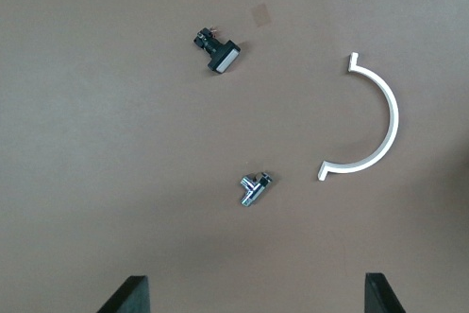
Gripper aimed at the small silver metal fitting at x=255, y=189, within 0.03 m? Nope
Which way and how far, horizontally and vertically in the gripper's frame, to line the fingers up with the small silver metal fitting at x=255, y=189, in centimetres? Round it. 3 cm to the left and 4 cm down
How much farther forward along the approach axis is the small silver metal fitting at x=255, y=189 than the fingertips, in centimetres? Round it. Around 39 cm
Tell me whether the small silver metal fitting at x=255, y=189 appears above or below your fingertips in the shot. Above
